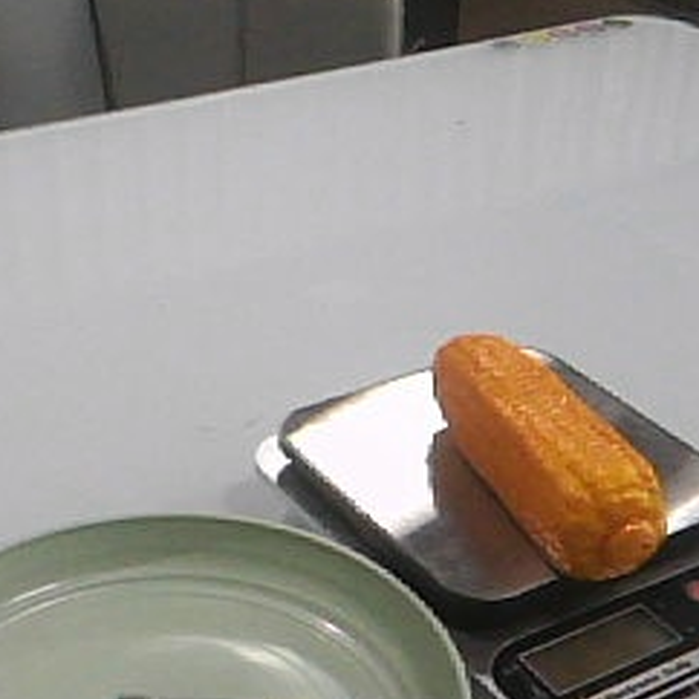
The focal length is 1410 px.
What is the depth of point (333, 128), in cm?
95.3
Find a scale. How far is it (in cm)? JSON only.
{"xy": [587, 662], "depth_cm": 46.7}
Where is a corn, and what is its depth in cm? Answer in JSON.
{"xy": [556, 463], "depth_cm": 47.1}
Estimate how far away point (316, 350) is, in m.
0.694
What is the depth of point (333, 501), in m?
0.523
